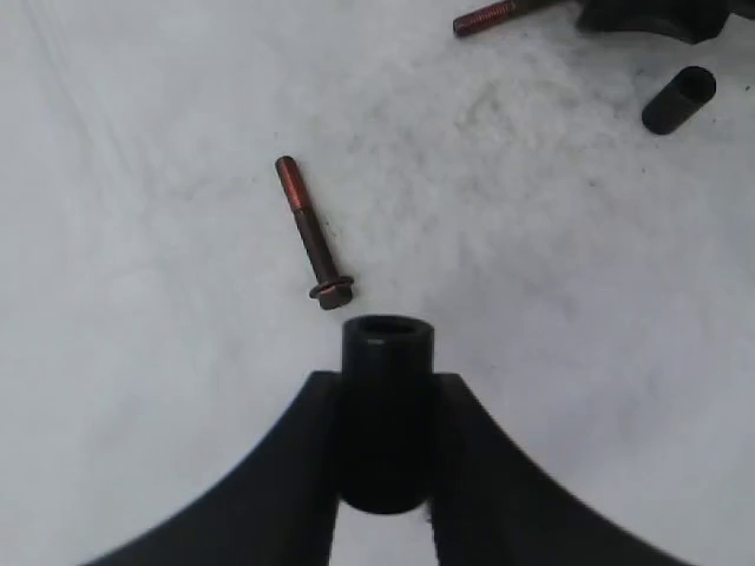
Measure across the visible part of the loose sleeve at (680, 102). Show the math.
Real size ≈ 1.7 cm
Edge pixels: (664, 86), (693, 115)
Apparent size = √((693 − 664)² + (115 − 86)²) = 41 px
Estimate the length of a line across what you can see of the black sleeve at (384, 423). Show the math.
Real size ≈ 3.6 cm
Edge pixels: (379, 513), (392, 316)
Apparent size = √((392 − 379)² + (513 − 316)²) = 197 px
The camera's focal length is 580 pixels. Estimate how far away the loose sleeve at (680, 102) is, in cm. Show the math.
Depth = focal length × real size / apparent size = 580 × 1.7 / 41 = 24.0 cm
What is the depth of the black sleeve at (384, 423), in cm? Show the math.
Depth = focal length × real size / apparent size = 580 × 3.6 / 197 = 10.6 cm
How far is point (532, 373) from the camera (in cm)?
25.5
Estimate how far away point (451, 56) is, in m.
0.286
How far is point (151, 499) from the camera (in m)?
0.246
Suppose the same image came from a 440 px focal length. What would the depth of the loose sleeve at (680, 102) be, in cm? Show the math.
Depth = focal length × real size / apparent size = 440 × 1.7 / 41 = 18.2 cm
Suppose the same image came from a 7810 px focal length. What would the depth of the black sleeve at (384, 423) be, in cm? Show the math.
Depth = focal length × real size / apparent size = 7810 × 3.6 / 197 = 142.7 cm
